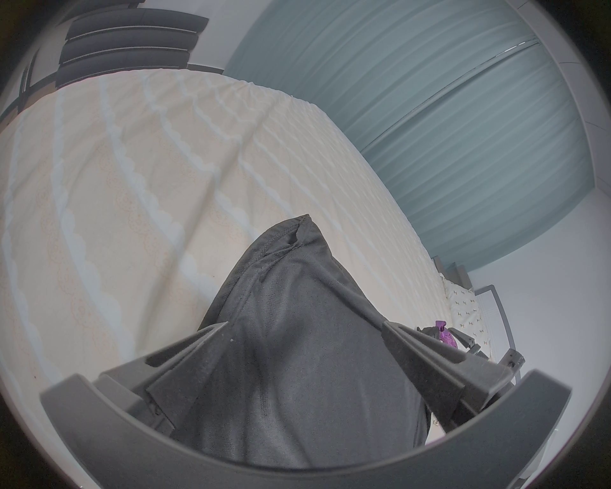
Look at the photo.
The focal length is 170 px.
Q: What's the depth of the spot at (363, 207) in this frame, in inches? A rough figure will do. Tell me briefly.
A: Measured from the camera, the spot at (363, 207) is 18in away.
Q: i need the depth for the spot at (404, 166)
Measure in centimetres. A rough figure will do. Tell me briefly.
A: The camera is separated from the spot at (404, 166) by 113cm.
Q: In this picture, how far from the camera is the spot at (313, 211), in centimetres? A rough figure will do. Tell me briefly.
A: Measured from the camera, the spot at (313, 211) is 28cm away.
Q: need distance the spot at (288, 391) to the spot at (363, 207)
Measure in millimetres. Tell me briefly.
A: distance from the spot at (288, 391) to the spot at (363, 207) is roughly 459mm
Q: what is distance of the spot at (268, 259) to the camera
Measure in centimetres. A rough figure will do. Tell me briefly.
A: The spot at (268, 259) lies at roughly 16cm from the camera.
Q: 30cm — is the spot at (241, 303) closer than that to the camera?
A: Yes.
